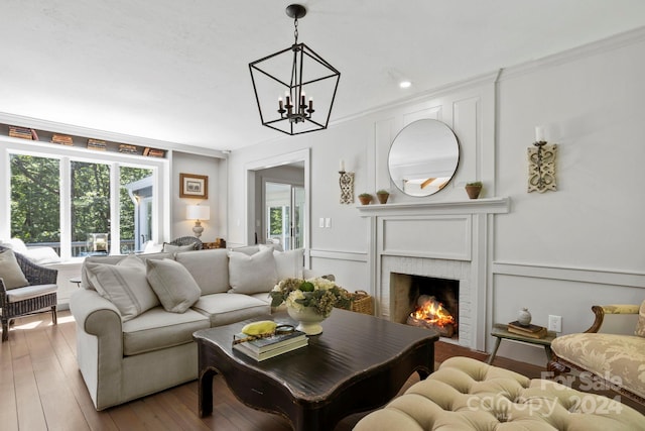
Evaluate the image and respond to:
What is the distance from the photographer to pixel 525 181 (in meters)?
2.73

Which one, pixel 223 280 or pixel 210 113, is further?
pixel 210 113

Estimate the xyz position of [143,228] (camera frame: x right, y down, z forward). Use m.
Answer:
(-2.87, 0.21, 5.43)

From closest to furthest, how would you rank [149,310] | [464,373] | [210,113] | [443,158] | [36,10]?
[464,373]
[36,10]
[149,310]
[443,158]
[210,113]

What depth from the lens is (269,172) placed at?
6.25 metres

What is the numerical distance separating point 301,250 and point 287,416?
243 cm

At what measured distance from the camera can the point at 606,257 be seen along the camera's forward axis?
237cm

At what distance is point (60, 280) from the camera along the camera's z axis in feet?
14.4

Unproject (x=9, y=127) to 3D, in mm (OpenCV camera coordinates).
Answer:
(-3817, -1070, 4129)

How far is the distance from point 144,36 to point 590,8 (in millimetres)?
2831

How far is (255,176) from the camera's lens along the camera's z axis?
5.78 metres

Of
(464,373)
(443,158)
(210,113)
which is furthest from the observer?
(210,113)

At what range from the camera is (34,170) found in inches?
174

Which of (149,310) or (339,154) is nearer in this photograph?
(149,310)

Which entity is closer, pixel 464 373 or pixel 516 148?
pixel 464 373

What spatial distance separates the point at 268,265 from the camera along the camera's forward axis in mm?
3367

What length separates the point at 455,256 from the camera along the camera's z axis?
121 inches

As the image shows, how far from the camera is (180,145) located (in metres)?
5.48

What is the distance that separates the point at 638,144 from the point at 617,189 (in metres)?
0.31

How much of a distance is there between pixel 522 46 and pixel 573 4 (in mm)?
488

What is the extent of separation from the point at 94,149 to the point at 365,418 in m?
5.16

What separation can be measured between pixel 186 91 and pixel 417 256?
277 centimetres

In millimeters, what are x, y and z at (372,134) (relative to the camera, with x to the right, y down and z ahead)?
(558, -901, 3783)
